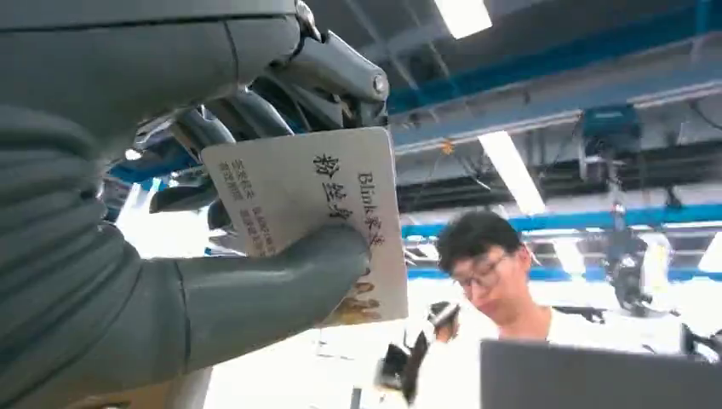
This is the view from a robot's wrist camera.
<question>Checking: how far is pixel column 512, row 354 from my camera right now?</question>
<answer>10 inches</answer>
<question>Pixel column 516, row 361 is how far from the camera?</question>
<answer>10 inches</answer>
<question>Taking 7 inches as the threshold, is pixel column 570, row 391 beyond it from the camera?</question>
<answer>yes</answer>
